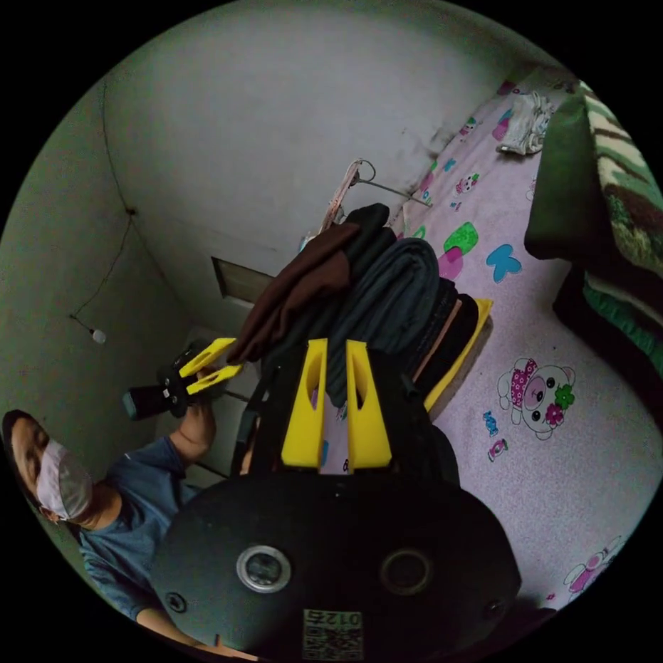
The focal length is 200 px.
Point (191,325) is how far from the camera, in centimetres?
Looks like 358.4 cm.
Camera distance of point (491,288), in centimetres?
Roughly 31.3 cm.
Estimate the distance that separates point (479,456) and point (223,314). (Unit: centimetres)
333.7 cm
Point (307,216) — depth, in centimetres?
115.0 cm.
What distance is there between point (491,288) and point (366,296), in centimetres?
Estimated: 28.7 cm.
